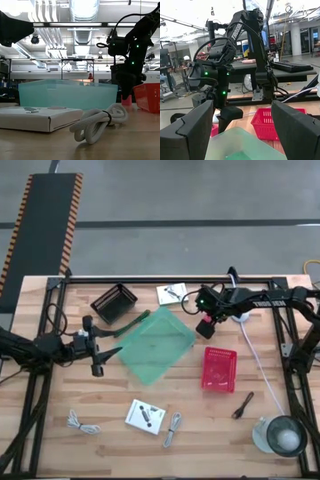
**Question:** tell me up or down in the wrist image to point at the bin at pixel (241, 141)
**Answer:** down

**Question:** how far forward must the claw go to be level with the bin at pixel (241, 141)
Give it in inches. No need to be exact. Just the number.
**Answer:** 8

